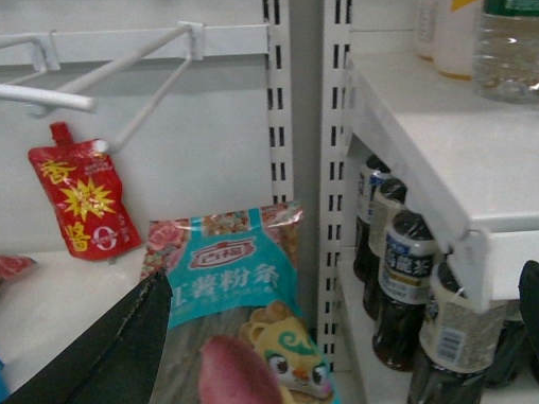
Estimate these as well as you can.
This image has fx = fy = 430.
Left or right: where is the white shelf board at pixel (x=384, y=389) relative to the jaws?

I'm going with right.

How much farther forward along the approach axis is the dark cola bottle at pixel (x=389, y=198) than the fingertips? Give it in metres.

0.300 metres from the fingertips.

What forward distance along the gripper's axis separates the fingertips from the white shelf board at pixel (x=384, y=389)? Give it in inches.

The white shelf board at pixel (x=384, y=389): 7.8 inches.

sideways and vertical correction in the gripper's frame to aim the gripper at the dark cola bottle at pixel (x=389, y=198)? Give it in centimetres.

The sideways and vertical offset from the gripper's axis to the dark cola bottle at pixel (x=389, y=198) is 8.3 centimetres to the right and 15.8 centimetres down.

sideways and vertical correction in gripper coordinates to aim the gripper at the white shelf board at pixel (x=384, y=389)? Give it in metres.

Shift 0.078 metres to the right and 0.328 metres down.

